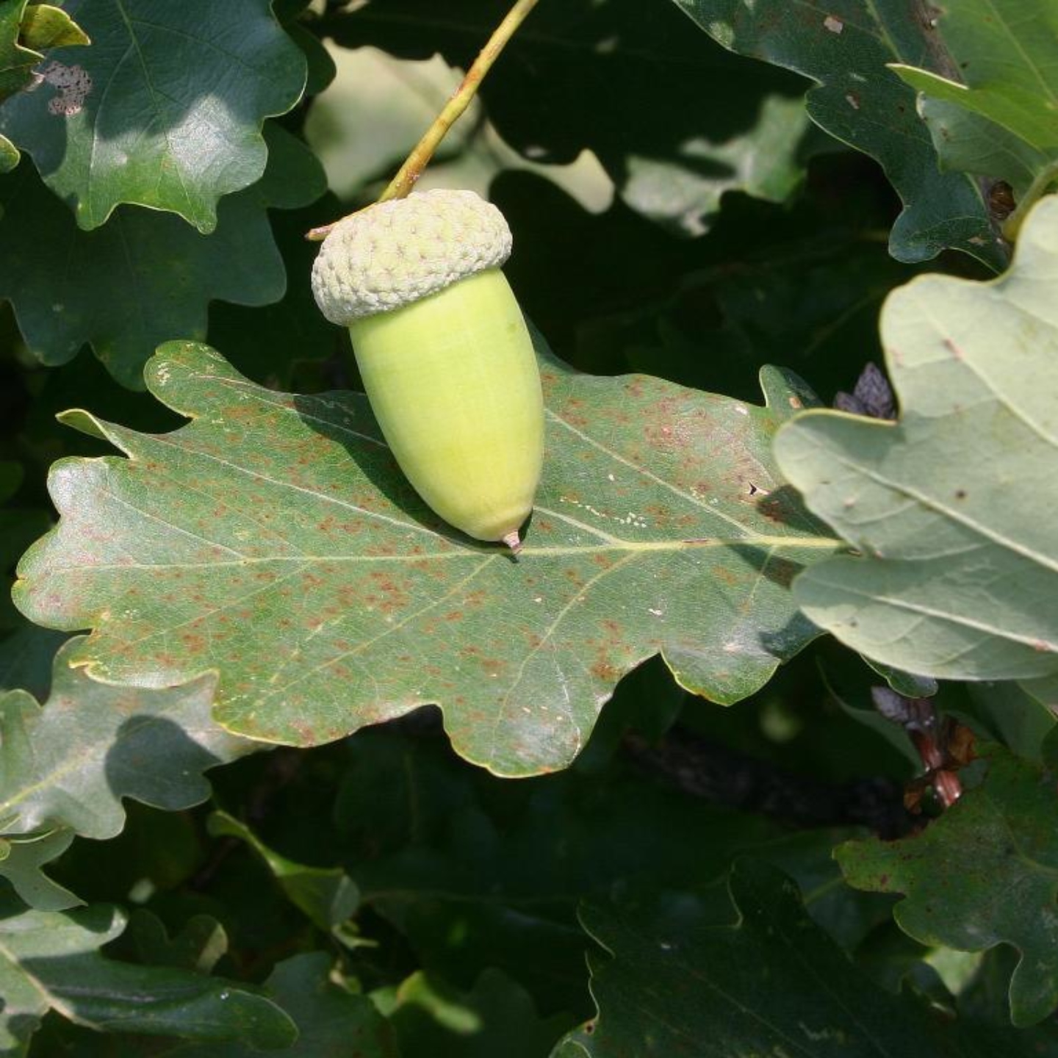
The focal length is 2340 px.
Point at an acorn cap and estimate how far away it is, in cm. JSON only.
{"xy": [406, 253], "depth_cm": 20.6}
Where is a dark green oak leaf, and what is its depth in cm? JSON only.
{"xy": [412, 591], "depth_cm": 21.1}
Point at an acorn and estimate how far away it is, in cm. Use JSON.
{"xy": [443, 352], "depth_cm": 20.7}
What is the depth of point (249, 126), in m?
0.238
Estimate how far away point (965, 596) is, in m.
0.184
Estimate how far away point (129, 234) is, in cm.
26.7
